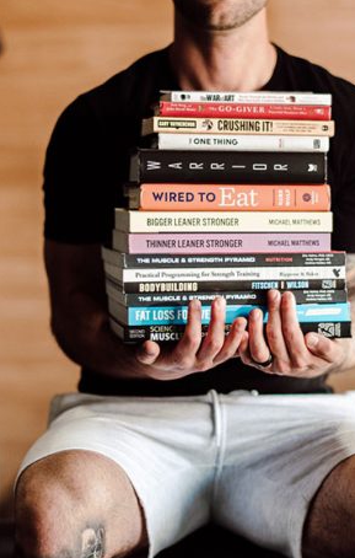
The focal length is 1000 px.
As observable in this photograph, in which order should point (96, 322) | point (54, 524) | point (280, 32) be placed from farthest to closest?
1. point (280, 32)
2. point (96, 322)
3. point (54, 524)

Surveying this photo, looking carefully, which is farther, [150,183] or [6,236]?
[6,236]

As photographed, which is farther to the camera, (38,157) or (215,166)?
(38,157)

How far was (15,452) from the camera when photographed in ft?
7.73

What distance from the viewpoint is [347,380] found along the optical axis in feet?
7.61

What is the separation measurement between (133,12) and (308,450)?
48.5 inches

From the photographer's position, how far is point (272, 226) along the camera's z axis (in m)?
1.46

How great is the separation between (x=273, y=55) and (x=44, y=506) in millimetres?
850

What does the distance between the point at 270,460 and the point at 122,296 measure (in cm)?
35

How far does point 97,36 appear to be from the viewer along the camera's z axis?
7.60ft

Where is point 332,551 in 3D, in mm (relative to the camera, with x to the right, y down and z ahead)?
(218, 383, 1388)

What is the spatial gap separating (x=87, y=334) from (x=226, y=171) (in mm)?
369

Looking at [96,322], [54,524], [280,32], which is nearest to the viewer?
[54,524]

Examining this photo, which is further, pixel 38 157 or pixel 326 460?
pixel 38 157

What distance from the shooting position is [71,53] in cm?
233

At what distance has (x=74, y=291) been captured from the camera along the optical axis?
1672mm

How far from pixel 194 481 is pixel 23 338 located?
2.87ft

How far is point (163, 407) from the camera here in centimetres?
155

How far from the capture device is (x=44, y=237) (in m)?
1.70

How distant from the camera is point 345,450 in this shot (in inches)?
55.5

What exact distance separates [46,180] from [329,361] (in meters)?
0.58

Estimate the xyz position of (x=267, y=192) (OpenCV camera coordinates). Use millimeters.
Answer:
(132, -127, 1467)

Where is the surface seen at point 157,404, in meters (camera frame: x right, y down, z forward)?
(-0.03, 0.20, 1.56)
